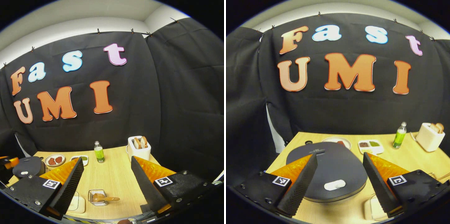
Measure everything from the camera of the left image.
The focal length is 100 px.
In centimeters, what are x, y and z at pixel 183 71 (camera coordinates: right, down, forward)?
(55.0, -34.9, 55.4)

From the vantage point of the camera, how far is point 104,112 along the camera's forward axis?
0.850 metres

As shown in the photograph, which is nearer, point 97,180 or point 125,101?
point 97,180

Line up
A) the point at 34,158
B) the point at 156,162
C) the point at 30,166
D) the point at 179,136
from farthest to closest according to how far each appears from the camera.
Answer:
the point at 179,136 > the point at 156,162 > the point at 34,158 > the point at 30,166

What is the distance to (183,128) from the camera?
62.9 cm

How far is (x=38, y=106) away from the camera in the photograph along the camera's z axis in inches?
30.10

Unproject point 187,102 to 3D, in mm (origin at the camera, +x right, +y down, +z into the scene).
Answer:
(567, -86, 579)

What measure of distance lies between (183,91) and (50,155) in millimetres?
1314

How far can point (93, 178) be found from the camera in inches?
19.13

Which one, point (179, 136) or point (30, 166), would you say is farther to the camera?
point (179, 136)

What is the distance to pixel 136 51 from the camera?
2.505 ft

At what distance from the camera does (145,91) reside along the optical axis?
84.7cm

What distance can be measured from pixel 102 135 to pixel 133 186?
1.926 ft

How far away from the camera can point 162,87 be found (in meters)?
0.813

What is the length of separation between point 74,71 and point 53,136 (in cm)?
73.3

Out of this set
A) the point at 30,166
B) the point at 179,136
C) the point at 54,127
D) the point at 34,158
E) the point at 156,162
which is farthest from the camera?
the point at 54,127

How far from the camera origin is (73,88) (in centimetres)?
77.2

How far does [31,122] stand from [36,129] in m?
0.097

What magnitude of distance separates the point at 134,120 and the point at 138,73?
0.488 m

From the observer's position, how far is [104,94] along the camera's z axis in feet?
2.685

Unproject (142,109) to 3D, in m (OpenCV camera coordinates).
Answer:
(0.275, -0.022, 0.878)

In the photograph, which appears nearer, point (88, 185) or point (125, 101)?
point (88, 185)

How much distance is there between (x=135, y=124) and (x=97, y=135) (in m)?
0.365
